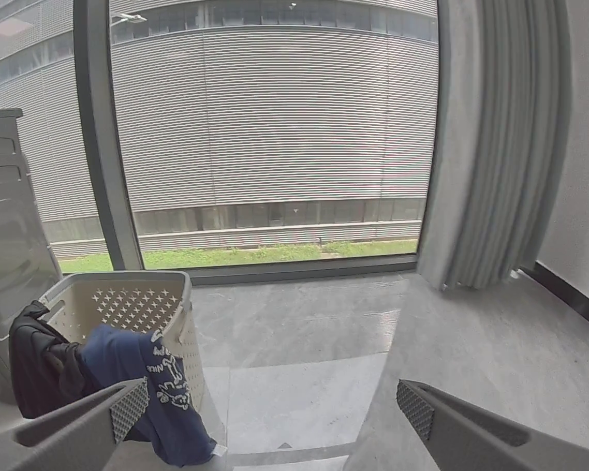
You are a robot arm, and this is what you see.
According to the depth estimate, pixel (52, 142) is 34.7 inches from the camera.
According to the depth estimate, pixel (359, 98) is 42.5 inches from the camera.
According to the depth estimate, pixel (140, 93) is 36.1 inches from the camera.
